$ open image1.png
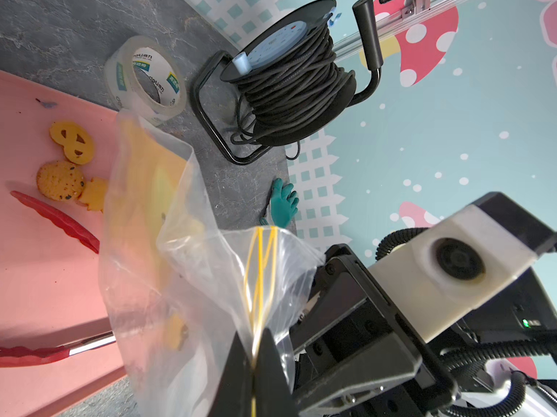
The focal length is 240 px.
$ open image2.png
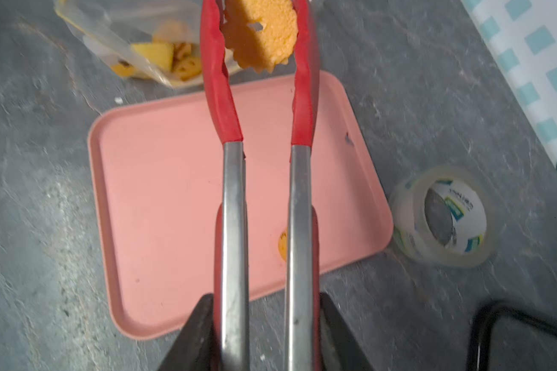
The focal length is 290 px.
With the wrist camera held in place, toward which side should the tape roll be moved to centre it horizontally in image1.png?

right

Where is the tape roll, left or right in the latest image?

right

